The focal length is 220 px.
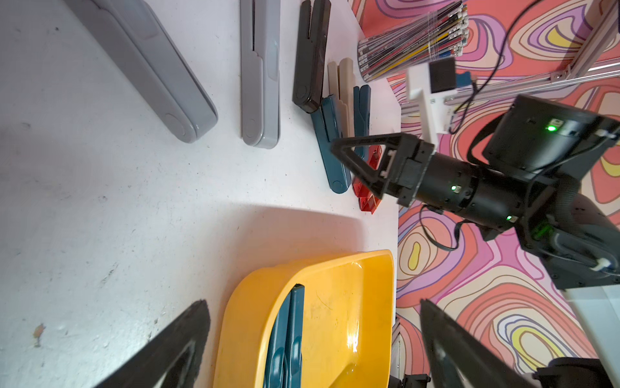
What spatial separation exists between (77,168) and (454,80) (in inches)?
12.46

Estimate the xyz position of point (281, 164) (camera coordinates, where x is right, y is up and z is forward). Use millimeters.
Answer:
(-35, 30, 263)

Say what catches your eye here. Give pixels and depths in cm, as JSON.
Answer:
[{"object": "yellow storage box", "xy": [255, 279], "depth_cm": 19.5}]

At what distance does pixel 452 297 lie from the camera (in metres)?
0.68

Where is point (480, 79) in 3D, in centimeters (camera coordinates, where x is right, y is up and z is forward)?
(51.9, 31.8, 66.0)

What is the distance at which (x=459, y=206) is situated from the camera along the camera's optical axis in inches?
9.13

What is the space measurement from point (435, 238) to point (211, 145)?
0.77 metres

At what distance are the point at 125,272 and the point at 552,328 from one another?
2.951 feet

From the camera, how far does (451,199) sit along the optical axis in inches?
9.09

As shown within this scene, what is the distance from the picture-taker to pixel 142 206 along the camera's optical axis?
14.9 centimetres

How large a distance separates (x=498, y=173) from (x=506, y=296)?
0.60 metres

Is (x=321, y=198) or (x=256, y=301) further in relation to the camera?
(x=321, y=198)

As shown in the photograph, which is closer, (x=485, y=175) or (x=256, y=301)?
(x=256, y=301)

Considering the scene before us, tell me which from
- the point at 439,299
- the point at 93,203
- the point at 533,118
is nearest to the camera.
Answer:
the point at 93,203

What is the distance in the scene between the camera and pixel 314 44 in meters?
0.28

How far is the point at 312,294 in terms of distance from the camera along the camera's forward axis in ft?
1.01

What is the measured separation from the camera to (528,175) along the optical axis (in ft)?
0.66

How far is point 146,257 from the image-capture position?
0.15m
